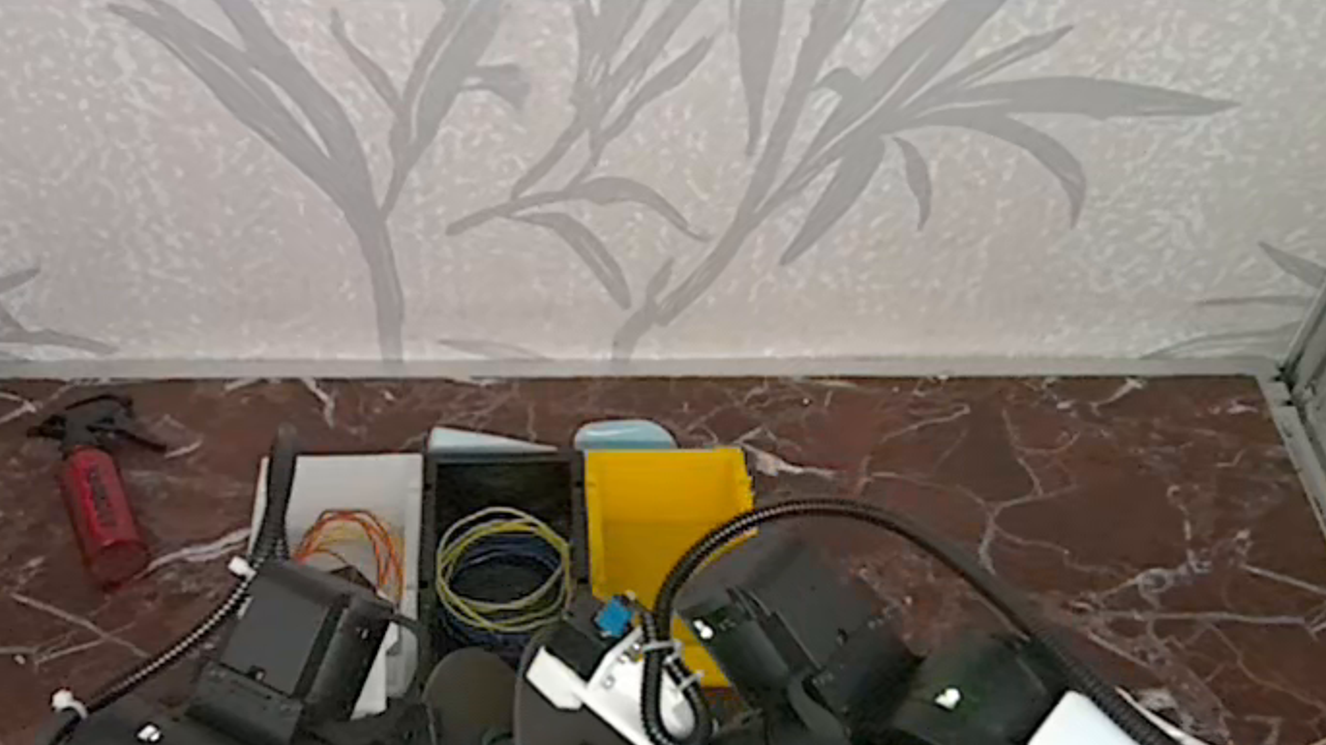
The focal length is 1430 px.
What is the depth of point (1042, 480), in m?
1.168
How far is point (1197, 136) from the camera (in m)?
1.113
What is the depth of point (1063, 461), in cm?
118.4
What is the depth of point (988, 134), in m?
1.111
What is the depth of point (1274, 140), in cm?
111.3
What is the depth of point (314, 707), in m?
0.635
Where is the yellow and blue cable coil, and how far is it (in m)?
(506, 575), 1.086 m
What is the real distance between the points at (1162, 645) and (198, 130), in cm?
82.8
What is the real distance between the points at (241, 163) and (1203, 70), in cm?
73.9
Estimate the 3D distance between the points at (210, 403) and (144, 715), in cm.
67.6
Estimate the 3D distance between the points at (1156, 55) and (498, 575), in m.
0.626
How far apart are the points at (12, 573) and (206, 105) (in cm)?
39.0
